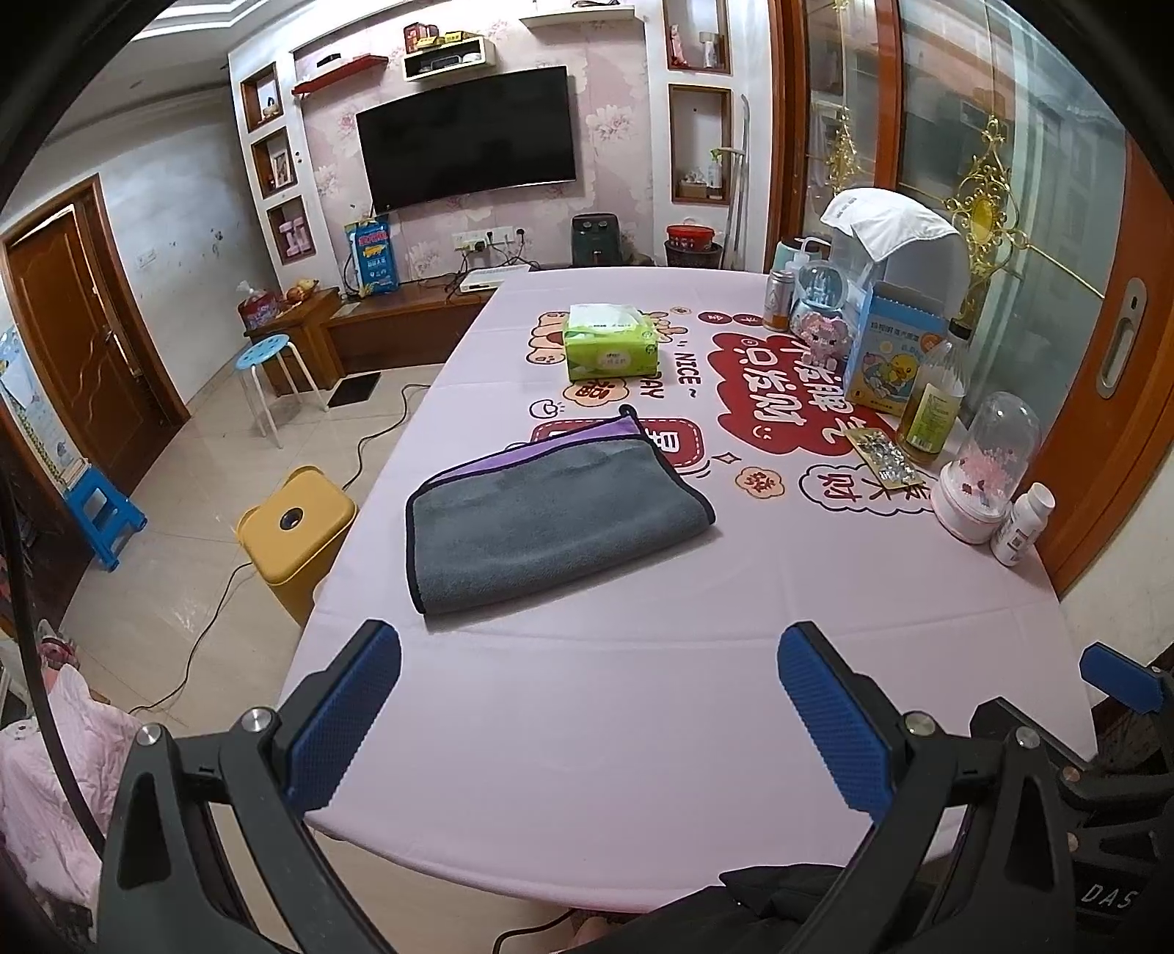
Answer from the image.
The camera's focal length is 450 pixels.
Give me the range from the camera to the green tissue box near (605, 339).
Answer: 61.6 cm.
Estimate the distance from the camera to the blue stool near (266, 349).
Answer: 169.4 cm.
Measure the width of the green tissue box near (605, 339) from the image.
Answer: 13.5 cm.
